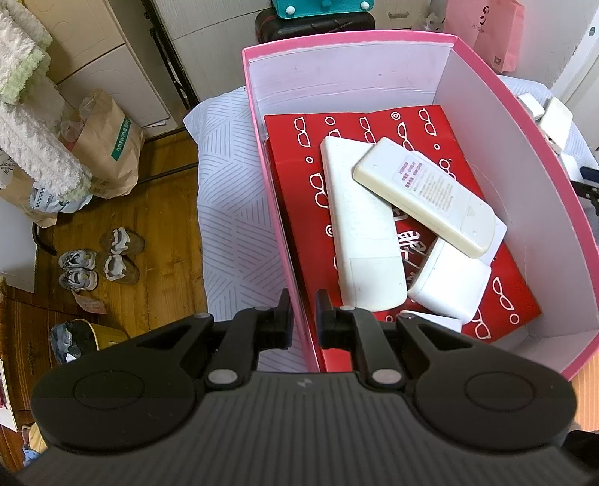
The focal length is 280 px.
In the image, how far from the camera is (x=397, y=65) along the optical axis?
0.750 ft

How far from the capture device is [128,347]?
63mm

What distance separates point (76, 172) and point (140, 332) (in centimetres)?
64.2

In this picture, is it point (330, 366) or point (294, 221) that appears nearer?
point (330, 366)

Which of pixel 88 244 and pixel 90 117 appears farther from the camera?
pixel 88 244

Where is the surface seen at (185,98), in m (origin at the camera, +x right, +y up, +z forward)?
(-0.541, 0.615, 1.123)

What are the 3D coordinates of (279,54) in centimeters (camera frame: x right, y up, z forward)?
(-1.9, 14.5, 19.9)

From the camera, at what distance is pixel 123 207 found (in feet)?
3.554

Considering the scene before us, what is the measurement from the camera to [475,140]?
23.4 centimetres

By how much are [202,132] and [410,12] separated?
3.722 feet

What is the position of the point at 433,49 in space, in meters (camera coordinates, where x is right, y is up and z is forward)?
(0.130, 0.178, 0.210)

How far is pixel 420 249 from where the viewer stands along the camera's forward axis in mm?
222

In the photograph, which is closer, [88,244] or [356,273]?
[356,273]

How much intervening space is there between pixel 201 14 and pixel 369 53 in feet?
2.596

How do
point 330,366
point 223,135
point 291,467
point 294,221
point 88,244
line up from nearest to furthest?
1. point 291,467
2. point 330,366
3. point 294,221
4. point 223,135
5. point 88,244

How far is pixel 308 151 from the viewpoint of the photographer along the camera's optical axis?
24.1 centimetres

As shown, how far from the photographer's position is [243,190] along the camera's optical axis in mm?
263

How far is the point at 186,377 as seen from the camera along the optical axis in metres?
0.055

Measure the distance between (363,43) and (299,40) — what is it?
0.058 meters

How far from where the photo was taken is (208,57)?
82.5cm

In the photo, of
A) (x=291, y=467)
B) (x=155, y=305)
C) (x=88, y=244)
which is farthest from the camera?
(x=88, y=244)

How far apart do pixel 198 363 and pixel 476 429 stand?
2.89 inches

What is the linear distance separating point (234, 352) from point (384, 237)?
0.508 ft
